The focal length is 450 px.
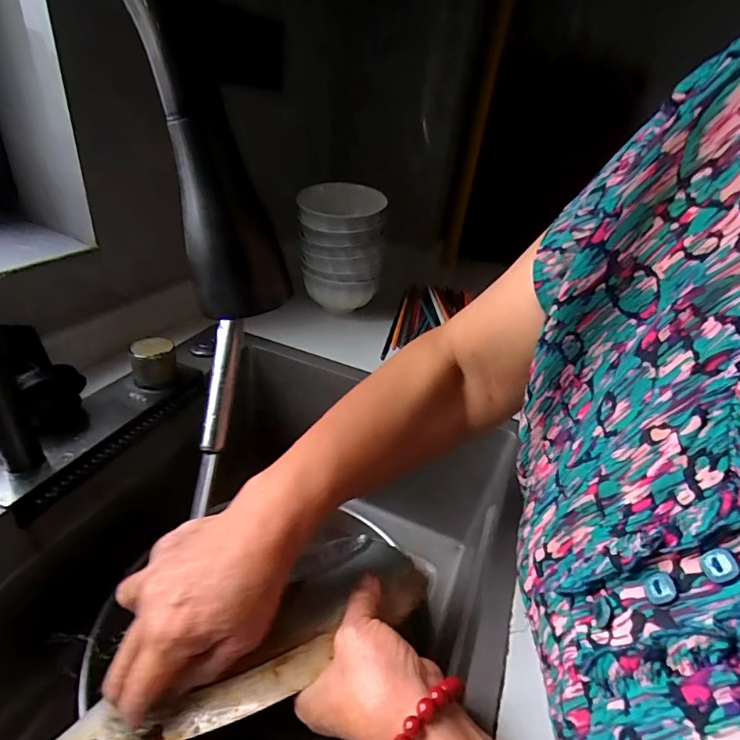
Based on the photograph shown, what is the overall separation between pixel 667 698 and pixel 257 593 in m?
0.19

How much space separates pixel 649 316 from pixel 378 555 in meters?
0.26

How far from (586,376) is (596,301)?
0.04 meters

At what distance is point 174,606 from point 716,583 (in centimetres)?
25.5

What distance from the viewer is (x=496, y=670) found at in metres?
0.29

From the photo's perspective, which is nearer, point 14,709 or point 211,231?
point 211,231

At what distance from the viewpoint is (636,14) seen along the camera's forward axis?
96.0 cm

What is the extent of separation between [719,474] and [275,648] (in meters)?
0.26

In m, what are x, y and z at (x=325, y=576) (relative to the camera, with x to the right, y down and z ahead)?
(-0.032, 0.151, 0.327)

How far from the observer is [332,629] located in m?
0.29

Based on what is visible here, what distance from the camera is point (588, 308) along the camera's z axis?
23.2 centimetres

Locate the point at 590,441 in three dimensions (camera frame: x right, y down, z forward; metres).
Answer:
(0.114, 0.037, 0.232)

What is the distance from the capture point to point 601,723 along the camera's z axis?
7.02 inches

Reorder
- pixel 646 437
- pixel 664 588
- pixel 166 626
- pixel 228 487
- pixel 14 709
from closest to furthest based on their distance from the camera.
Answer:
pixel 664 588 < pixel 646 437 < pixel 166 626 < pixel 14 709 < pixel 228 487

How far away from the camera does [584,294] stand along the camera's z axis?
228 mm

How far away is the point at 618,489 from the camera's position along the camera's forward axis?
202 millimetres

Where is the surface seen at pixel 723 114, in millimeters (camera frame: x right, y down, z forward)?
(145, -105, 184)

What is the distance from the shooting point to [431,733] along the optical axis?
220 millimetres

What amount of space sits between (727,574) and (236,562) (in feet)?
0.75

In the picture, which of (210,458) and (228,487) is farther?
(228,487)

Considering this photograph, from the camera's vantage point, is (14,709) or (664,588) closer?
(664,588)

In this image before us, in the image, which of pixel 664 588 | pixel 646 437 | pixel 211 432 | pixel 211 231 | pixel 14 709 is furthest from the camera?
pixel 14 709

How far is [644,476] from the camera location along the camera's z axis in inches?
7.55
